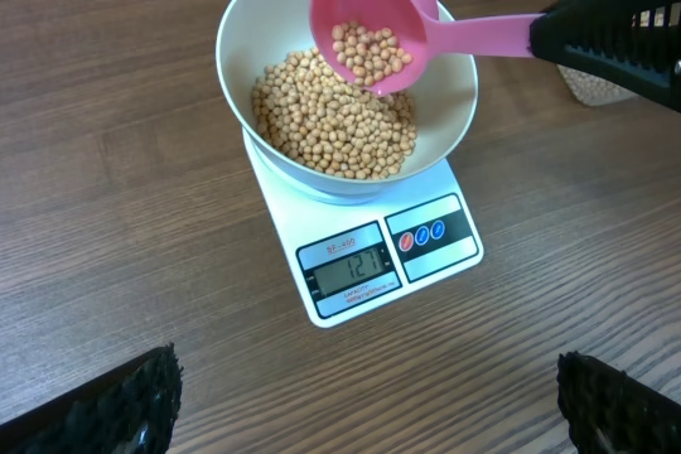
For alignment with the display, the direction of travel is left.
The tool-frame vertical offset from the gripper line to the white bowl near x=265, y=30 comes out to 0.070 m up.
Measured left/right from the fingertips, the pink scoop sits 0.056 m right.
